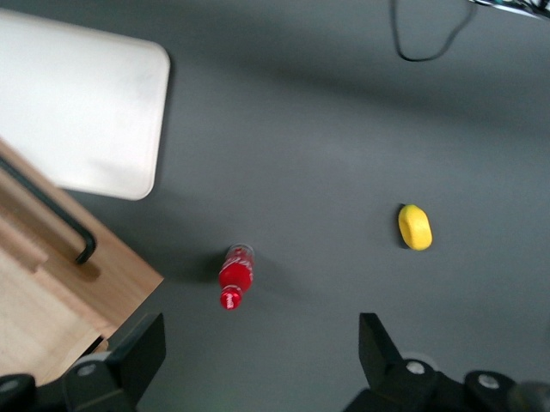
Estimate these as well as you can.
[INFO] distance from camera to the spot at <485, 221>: 25 in
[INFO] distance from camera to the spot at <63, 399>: 4 in
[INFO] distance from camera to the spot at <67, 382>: 4 in
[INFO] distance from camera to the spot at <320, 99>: 23 in
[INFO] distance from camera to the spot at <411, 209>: 23 in
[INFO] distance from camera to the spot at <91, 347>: 14 in
